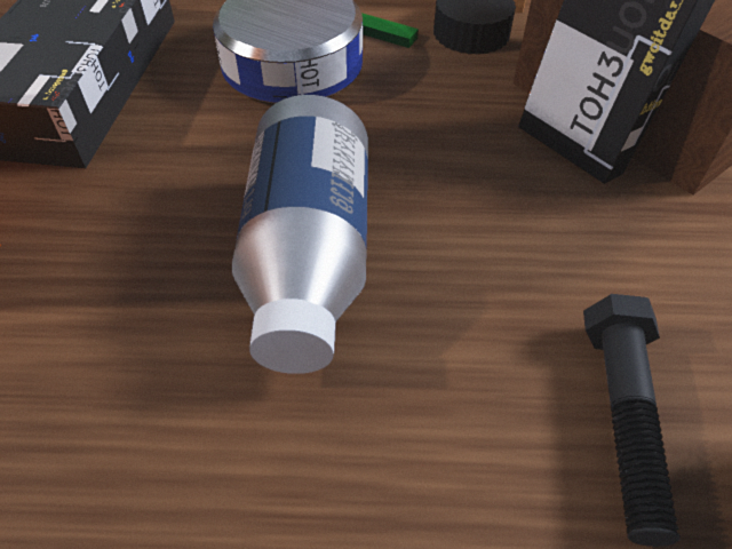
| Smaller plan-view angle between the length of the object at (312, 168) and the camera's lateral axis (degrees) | 89 deg |
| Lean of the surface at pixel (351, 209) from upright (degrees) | 39 deg |
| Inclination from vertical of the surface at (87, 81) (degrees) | 0 deg |
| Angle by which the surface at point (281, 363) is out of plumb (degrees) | 0 deg |
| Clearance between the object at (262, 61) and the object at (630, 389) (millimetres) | 189 millimeters |
